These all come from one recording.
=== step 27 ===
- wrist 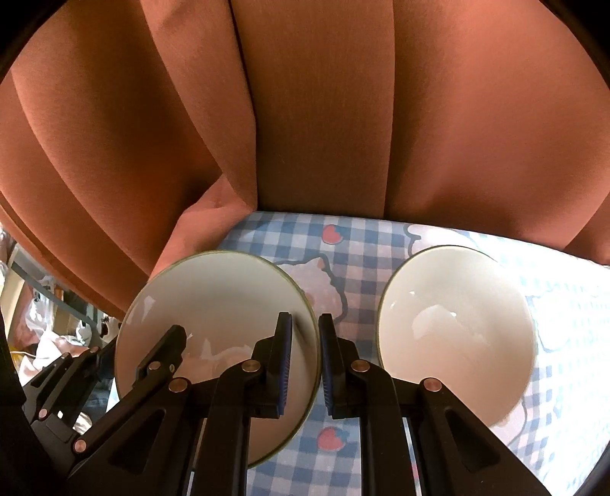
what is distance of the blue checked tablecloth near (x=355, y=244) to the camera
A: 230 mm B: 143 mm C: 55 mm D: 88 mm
A: 230 mm
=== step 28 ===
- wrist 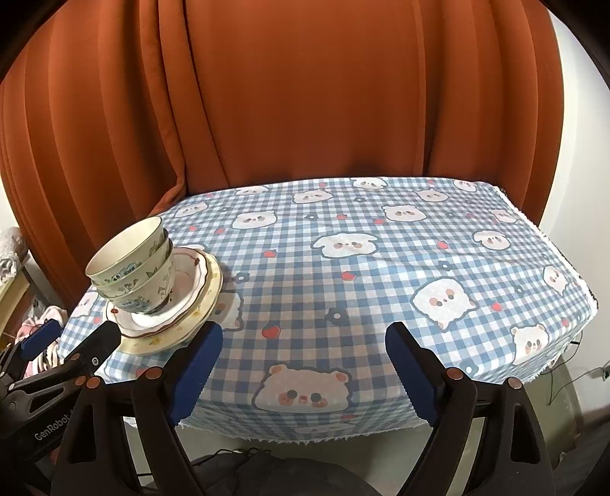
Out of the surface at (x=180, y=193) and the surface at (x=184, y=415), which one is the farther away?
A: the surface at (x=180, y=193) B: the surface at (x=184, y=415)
A: the surface at (x=180, y=193)
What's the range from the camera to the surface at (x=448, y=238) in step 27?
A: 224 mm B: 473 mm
A: 224 mm
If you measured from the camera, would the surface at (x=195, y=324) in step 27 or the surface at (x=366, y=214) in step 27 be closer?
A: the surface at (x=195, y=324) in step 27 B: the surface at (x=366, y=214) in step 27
A: the surface at (x=195, y=324) in step 27
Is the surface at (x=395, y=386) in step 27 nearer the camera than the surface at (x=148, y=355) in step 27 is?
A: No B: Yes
B: Yes
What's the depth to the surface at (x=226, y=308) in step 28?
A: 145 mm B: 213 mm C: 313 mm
C: 313 mm
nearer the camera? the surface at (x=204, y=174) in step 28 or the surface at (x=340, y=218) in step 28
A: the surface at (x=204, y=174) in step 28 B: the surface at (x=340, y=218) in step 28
B: the surface at (x=340, y=218) in step 28
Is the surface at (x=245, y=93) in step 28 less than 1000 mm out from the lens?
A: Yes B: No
A: Yes
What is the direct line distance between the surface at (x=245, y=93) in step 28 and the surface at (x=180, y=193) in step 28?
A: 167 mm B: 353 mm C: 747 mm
B: 353 mm
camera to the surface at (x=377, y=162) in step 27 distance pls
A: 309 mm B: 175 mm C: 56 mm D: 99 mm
B: 175 mm
